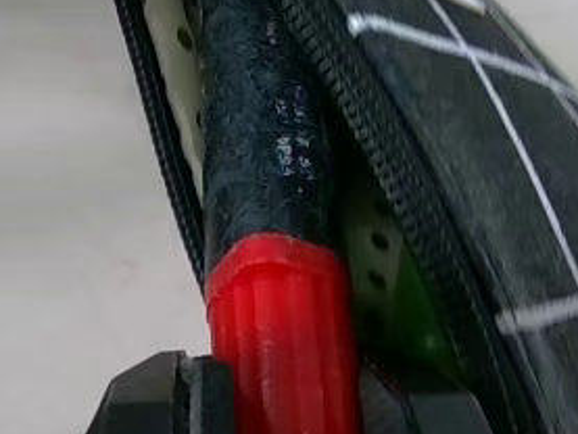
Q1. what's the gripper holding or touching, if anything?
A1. The red ridged end of a black cylindrical object

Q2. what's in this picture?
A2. A close-up of a black cylindrical object with a ridged red end at the gripper's jaws, in front of an open black zippered case with a white grid pattern, on a pale surface.

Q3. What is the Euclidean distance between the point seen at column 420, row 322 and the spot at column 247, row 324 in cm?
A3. approximately 2.3 cm

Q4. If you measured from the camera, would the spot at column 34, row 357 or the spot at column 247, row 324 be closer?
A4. the spot at column 247, row 324

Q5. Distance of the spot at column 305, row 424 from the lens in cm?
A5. approximately 8.3 cm

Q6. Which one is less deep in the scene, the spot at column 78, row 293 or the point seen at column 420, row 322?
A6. the point seen at column 420, row 322

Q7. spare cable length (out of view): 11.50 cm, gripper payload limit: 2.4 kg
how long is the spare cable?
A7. 11.50 cm

